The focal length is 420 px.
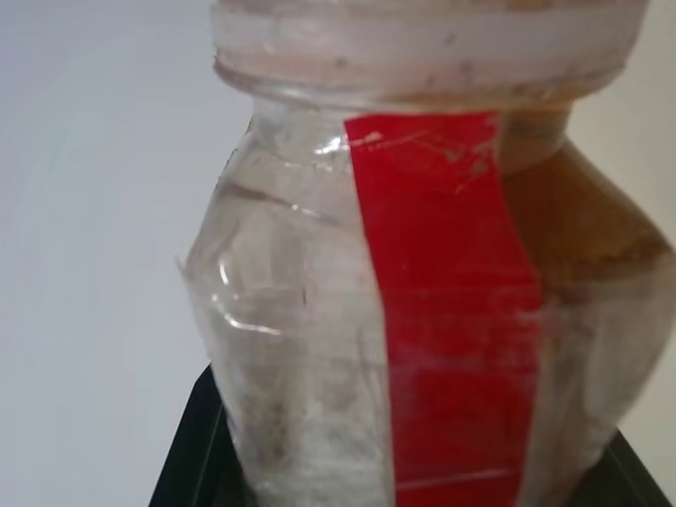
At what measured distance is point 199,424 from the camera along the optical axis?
0.220 feet

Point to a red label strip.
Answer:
[444, 307]

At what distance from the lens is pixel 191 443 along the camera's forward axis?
0.063 m

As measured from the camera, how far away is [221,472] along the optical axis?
63mm

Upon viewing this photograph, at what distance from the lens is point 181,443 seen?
63 mm

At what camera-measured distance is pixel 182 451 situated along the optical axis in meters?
0.062

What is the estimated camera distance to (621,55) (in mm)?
264

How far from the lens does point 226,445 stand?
0.066 metres

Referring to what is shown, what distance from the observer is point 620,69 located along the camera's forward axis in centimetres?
26.2
